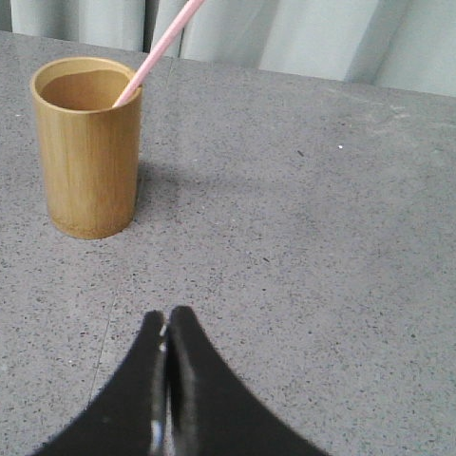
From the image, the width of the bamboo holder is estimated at eight centimetres.
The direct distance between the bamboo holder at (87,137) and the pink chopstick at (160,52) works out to eight centimetres.
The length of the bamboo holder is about fifteen centimetres.
